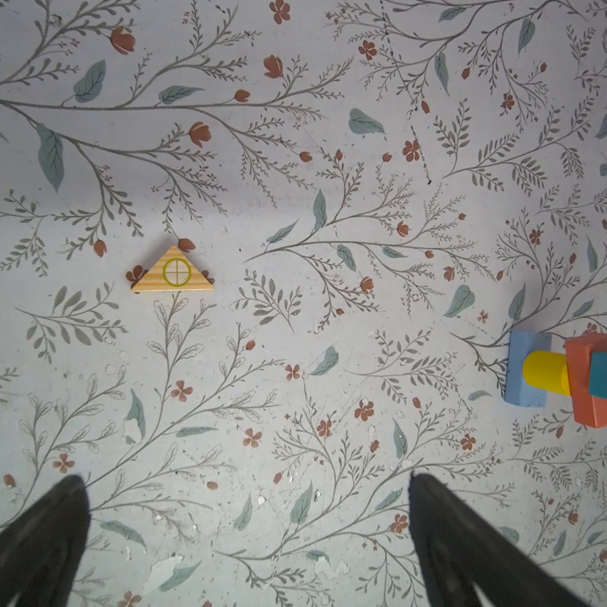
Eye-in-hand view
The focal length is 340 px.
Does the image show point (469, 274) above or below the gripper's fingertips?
above
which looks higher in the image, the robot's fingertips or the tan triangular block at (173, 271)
the tan triangular block at (173, 271)
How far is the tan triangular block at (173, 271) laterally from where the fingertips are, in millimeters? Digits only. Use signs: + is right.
-51
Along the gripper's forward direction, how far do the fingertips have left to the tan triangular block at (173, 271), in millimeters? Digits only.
150
